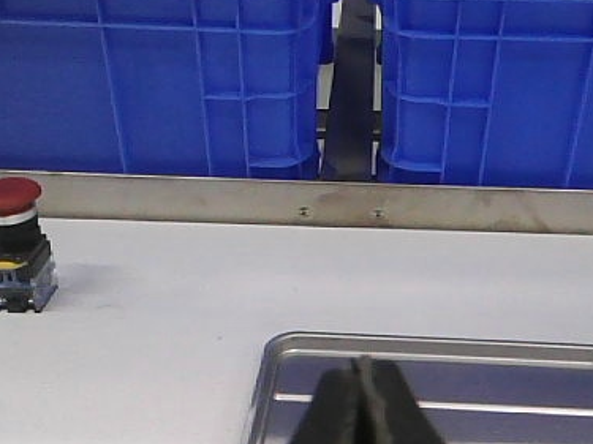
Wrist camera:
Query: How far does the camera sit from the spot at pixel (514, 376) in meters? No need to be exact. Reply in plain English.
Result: The camera is 0.42 m from the spot at pixel (514, 376).
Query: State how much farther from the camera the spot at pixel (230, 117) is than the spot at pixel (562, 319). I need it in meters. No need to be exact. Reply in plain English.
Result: The spot at pixel (230, 117) sits 0.09 m further back.
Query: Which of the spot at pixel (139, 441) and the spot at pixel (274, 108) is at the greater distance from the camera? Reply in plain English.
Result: Probably the spot at pixel (274, 108).
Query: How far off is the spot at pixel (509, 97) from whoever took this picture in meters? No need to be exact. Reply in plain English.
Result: 0.54 m, roughly.
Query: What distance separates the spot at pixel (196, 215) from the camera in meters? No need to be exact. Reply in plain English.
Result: 0.60 m, roughly.
